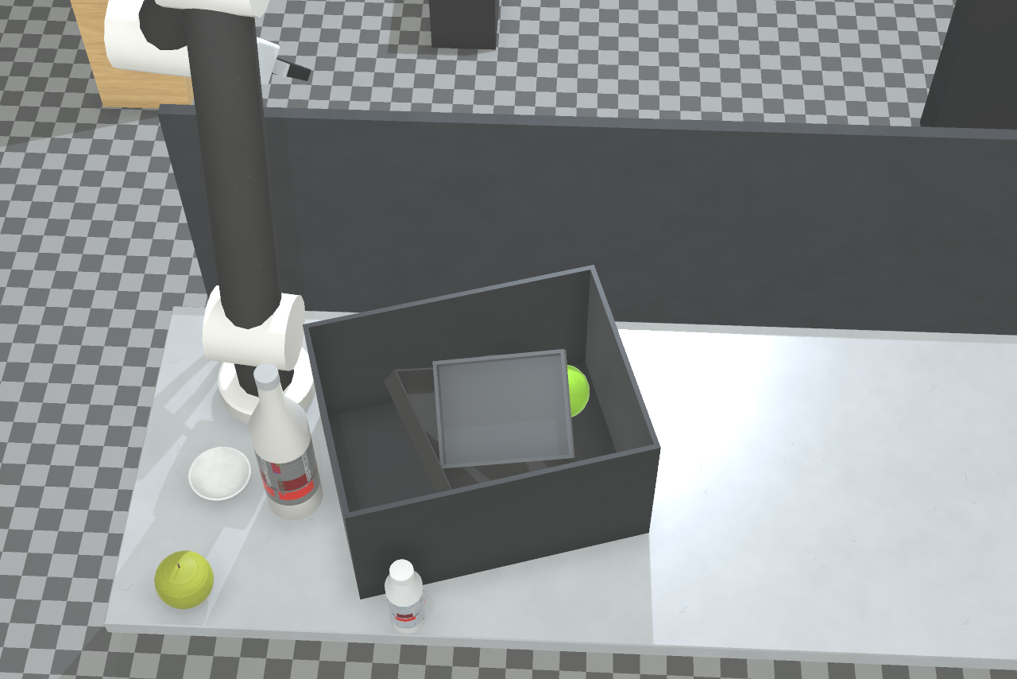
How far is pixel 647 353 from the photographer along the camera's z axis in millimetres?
2262

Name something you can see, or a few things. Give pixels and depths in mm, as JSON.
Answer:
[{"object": "bowl", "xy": [219, 473], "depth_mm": 2142}, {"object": "tray", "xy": [503, 409], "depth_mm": 1968}]

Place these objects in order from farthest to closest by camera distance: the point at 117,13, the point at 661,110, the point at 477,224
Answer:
the point at 661,110
the point at 477,224
the point at 117,13

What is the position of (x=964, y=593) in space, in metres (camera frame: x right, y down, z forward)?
(0.604, 0.336, 2.031)

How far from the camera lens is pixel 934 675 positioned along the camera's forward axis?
8.964ft

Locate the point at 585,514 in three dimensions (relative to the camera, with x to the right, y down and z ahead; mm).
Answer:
(100, 227, 1998)

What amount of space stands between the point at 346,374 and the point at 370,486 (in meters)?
0.16

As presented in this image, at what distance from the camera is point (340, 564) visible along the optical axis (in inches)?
81.23

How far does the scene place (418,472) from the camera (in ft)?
7.03

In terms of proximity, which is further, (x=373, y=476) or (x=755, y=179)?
(x=755, y=179)

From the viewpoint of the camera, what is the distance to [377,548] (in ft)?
6.34

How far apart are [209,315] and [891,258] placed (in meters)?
1.07

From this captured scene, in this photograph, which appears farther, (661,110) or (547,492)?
(661,110)

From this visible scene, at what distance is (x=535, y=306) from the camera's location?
211.0 centimetres

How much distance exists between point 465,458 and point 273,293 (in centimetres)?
34.2

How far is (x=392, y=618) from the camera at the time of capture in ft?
6.51

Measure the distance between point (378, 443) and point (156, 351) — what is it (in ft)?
3.71

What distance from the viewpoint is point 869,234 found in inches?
93.45
